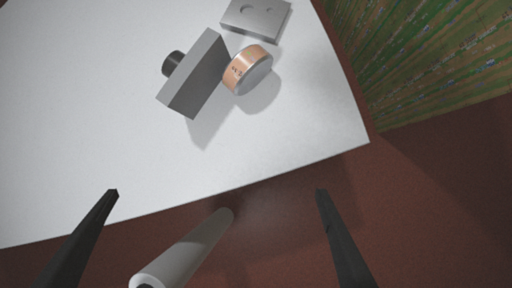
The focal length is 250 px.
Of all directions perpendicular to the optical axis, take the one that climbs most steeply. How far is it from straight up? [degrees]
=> 84
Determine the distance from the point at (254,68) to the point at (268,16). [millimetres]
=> 143
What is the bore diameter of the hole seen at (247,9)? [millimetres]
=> 26
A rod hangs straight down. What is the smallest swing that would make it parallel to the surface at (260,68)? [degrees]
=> 1
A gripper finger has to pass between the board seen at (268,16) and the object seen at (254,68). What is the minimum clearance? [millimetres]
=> 39
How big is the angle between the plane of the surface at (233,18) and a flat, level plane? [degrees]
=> 0
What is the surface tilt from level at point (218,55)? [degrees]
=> 90
